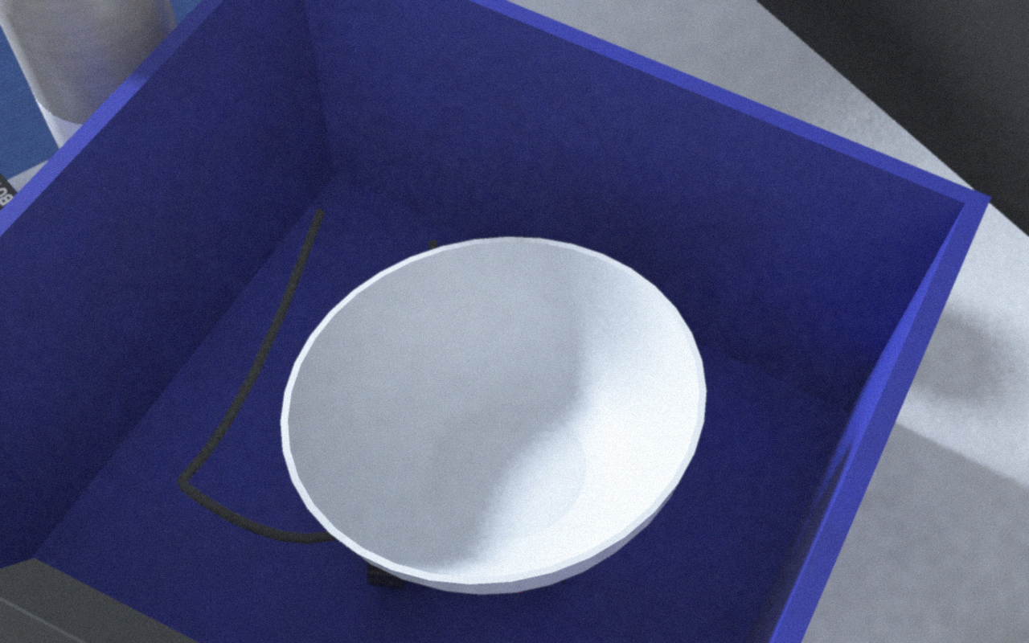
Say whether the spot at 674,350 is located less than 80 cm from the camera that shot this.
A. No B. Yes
B.

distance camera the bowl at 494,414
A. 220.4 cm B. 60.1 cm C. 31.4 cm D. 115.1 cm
B.

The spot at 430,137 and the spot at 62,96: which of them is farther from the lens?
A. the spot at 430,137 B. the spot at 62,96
A.

